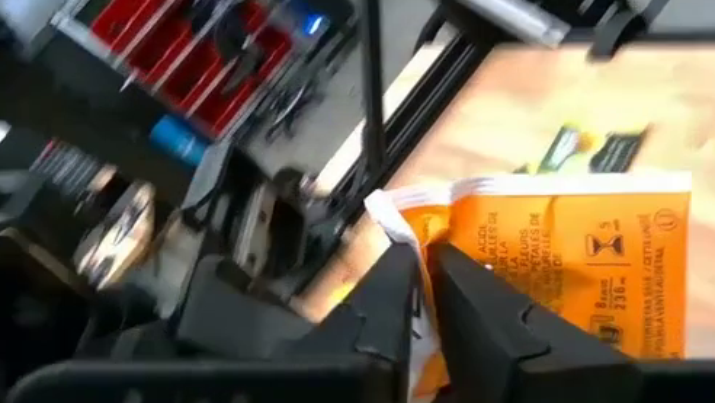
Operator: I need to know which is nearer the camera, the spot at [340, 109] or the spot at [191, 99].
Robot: spot at [340, 109]
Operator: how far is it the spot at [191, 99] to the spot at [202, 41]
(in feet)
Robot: 1.5
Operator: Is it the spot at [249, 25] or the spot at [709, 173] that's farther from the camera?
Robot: spot at [249, 25]
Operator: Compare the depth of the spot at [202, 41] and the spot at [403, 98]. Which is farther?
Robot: spot at [202, 41]
